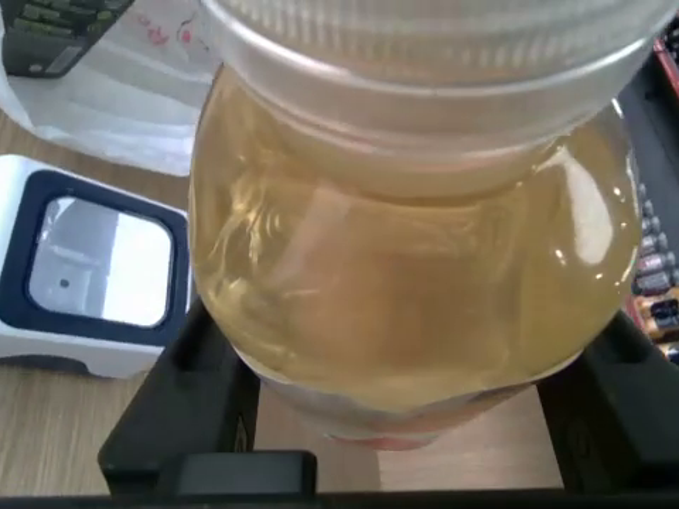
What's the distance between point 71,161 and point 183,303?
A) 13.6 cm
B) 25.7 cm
A
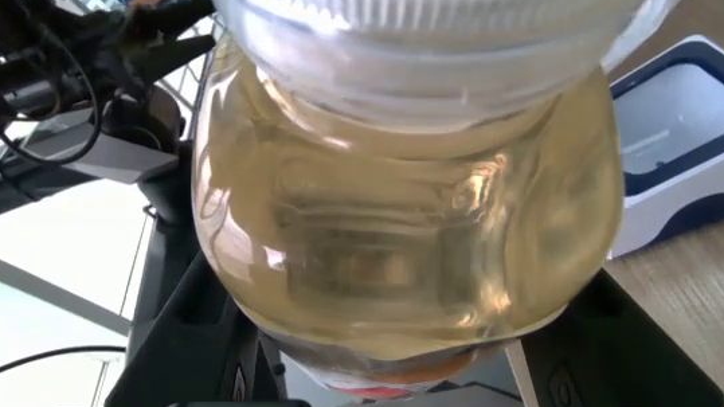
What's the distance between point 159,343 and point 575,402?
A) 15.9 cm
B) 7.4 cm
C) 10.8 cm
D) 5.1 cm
B
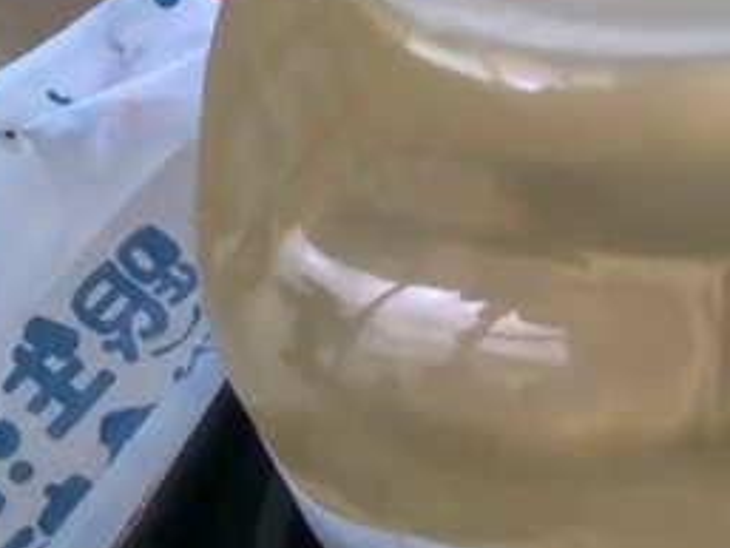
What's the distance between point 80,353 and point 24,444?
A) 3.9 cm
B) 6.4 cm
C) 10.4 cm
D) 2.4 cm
D
